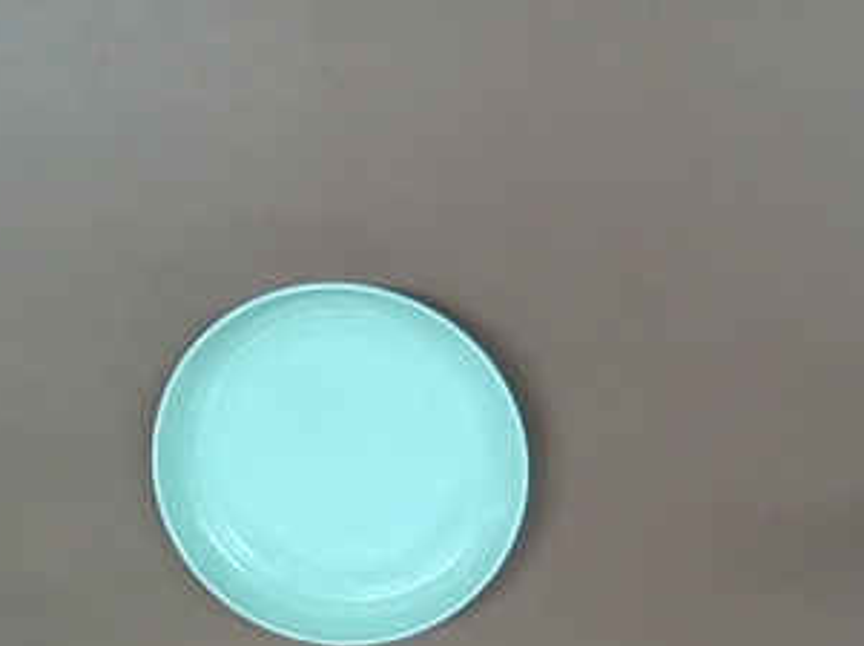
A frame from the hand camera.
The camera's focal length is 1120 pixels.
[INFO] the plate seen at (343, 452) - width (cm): 19.7
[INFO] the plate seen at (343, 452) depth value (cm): 60.1
